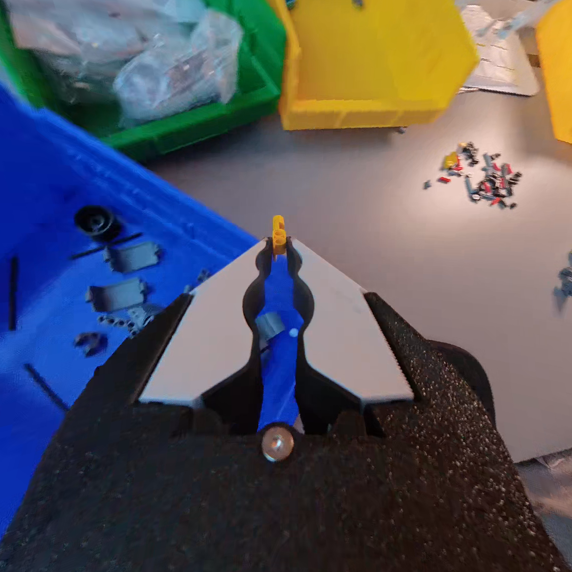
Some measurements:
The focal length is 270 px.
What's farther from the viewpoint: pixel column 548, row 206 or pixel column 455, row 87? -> pixel column 548, row 206
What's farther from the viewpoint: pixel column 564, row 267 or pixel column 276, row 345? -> pixel column 564, row 267
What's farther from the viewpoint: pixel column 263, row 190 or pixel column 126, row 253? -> pixel column 263, row 190
